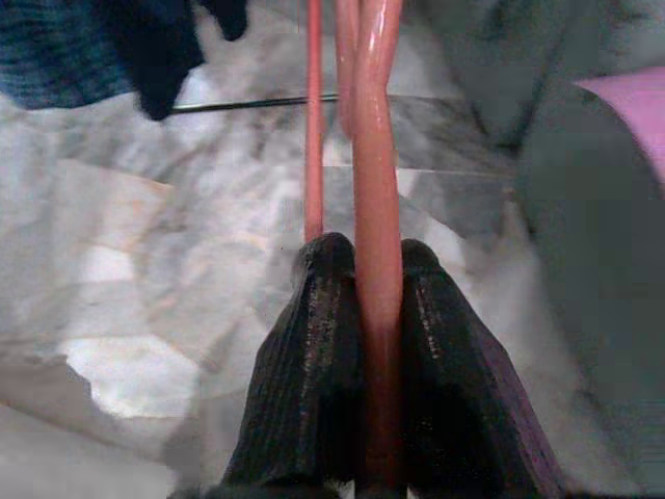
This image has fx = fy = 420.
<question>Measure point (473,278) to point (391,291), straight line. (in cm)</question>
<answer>roughly 86.0 centimetres</answer>
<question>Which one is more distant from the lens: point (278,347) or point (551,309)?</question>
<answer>point (551,309)</answer>
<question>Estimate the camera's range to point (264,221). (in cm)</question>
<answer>roughly 95.6 centimetres</answer>
